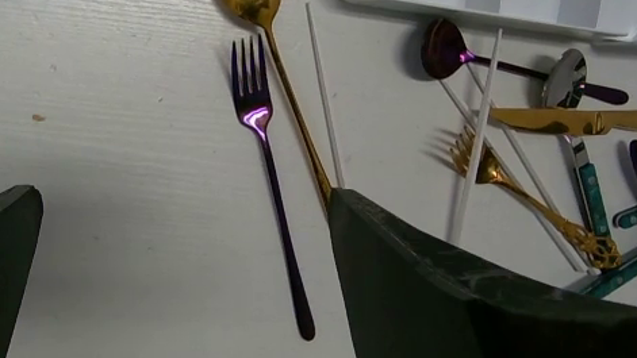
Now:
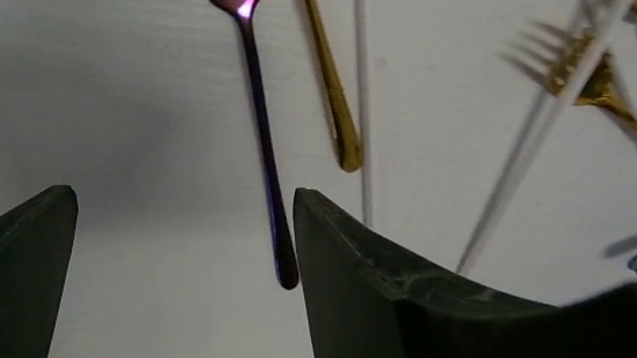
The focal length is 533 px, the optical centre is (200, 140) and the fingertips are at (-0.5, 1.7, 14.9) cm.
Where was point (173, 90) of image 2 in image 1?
[220, 181]
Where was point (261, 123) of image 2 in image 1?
[277, 202]
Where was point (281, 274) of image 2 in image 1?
[301, 328]
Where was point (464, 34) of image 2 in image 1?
[396, 138]
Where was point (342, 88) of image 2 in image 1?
[326, 174]
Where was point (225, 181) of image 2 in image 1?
[255, 247]
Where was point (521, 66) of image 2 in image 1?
[437, 158]
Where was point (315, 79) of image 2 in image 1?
[308, 170]
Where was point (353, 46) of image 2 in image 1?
[329, 148]
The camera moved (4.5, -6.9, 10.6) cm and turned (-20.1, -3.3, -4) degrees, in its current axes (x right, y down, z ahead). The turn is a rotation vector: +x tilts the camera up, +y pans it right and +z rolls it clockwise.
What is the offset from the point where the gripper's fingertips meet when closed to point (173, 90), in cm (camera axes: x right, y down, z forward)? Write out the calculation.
Match in image 1: (220, 181)
Lens distortion: small
With the camera's turn undone = (220, 181) rotated by (20.1, 3.3, 4) degrees = (256, -7)
Shift in y = -7 − 90 = -97 px
Pixels from centre = -7 − 140 = -147 px
Depth = (focal length × move down − pixels from centre × move ahead) ÷ shift = (533 × (-6.9) − (-147) × 10.6) ÷ (-97) = (-3677.7 − (-1558.2)) ÷ (-97) = -2119.5 ÷ (-97) = 21.9 cm
Right of the camera = (x − centre x) × depth ÷ focal length = (173 − 200) × 21.9 ÷ 533 = -1.1 cm
Down from the camera = (y − centre y) × depth ÷ focal length = (90 − 140) × 21.9 ÷ 533 = -2.1 cm
From the fingertips = (right, down, depth) − fingertips = (-1.1, -2.1, 21.9) − (-0.5, 1.7, 14.9) = (-0.6, -3.8, 7.0) cm
Would the fingertips close on that exact spot? no
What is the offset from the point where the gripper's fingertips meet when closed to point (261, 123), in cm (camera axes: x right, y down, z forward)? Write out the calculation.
Match in image 1: (277, 202)
Lens distortion: small
With the camera's turn undone = (277, 202) rotated by (20.1, 3.3, 4) degrees = (313, 19)
Shift in y = 19 − 123 = -104 px
Pixels from centre = 19 − 140 = -121 px
Depth = (focal length × move down − pixels from centre × move ahead) ÷ shift = (533 × (-6.9) − (-121) × 10.6) ÷ (-104) = (-3677.7 − (-1282.6)) ÷ (-104) = -2395.1 ÷ (-104) = 23.0 cm
Right of the camera = (x − centre x) × depth ÷ focal length = (261 − 200) × 23.0 ÷ 533 = 2.6 cm
Down from the camera = (y − centre y) × depth ÷ focal length = (123 − 140) × 23.0 ÷ 533 = -0.7 cm
From the fingertips = (right, down, depth) − fingertips = (2.6, -0.7, 23.0) − (-0.5, 1.7, 14.9) = (3.1, -2.4, 8.1) cm
Would the fingertips close on that exact spot? no
